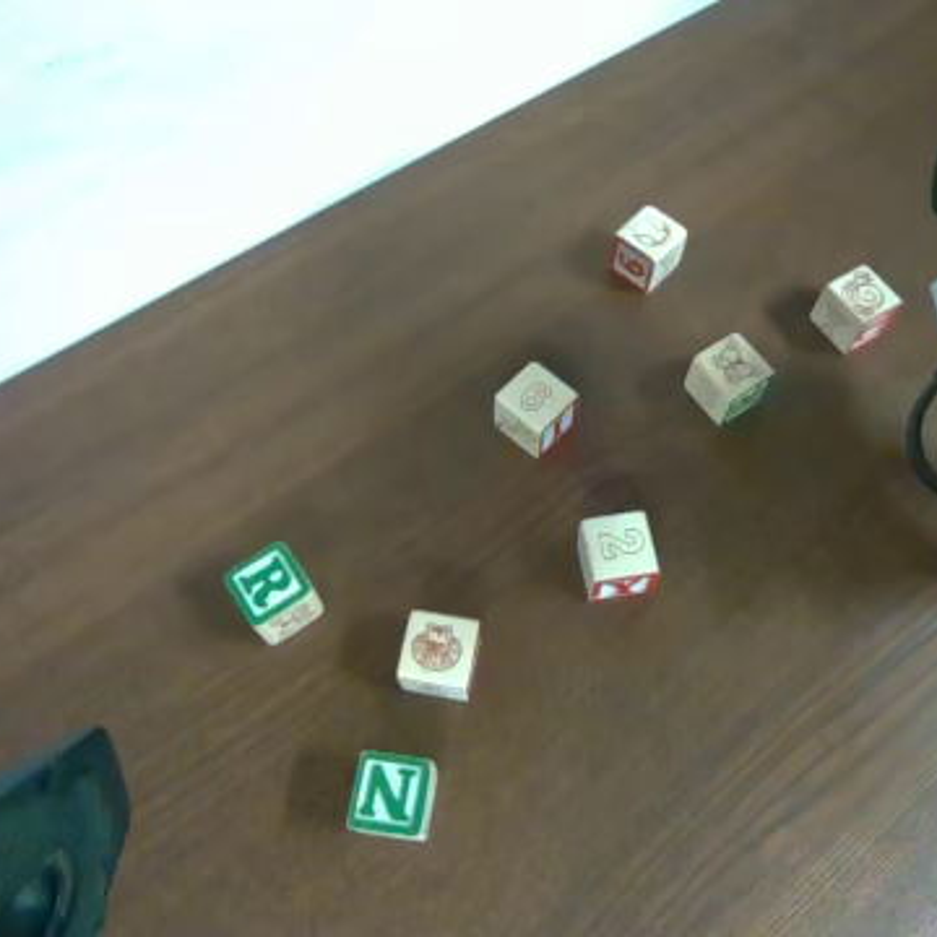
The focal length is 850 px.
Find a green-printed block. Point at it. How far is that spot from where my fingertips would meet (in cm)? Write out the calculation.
Where the fingertips would meet: pixel (535, 768), depth ≈ 9.5 cm
Green-printed block: pixel (394, 795), depth ≈ 33.5 cm
Ahead = object depth − fingertip depth = 33.5 − 9.5 = 24.0 cm
Right of the fingertips ≈ -5.9 cm
Down from the fingertips ≈ 9.6 cm
Straight-line distance = √(ahead² + right² + down²) = √(24.0² + (-5.9)² + 9.6²) = 26.5 cm
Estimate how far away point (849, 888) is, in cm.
35.3
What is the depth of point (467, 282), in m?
0.49
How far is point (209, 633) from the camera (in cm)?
39.2
